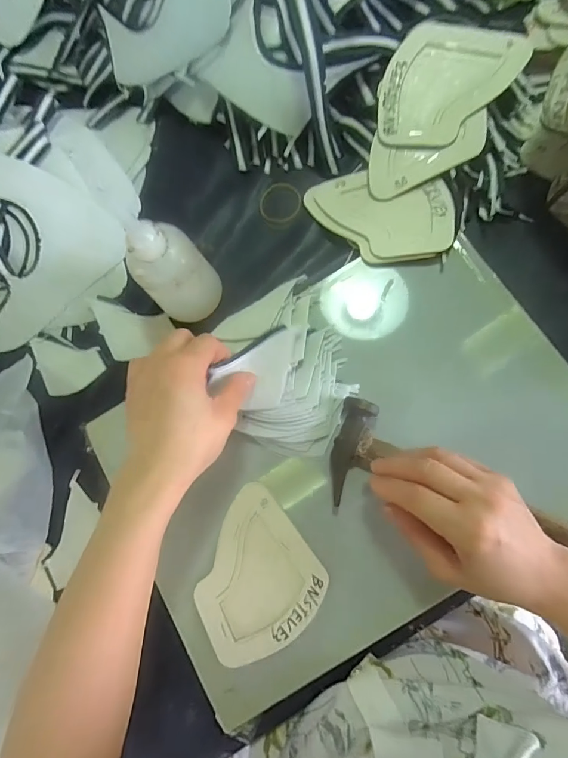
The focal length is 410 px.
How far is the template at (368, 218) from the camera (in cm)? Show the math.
Edge pixels: (305, 207), (455, 207)
Real span ~ 14.8 cm
Span in the image = 455 - 305 = 150 px
Distance from the camera = focal length * real span / span in the image = 410 * 14.8 / 150 = 40.5 cm
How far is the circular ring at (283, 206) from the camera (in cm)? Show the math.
Edge pixels: (280, 182), (280, 226)
Real span ~ 4.7 cm
Span in the image = 226 - 182 = 44 px
Distance from the camera = focal length * real span / span in the image = 410 * 4.7 / 44 = 43.8 cm
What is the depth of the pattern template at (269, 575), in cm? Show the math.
Edge pixels: (224, 516), (305, 629)
Real span ~ 11.8 cm
Span in the image = sqrt((305 - 224)**2 + (629 - 516)**2) = 139 px
Distance from the camera = focal length * real span / span in the image = 410 * 11.8 / 139 = 34.8 cm
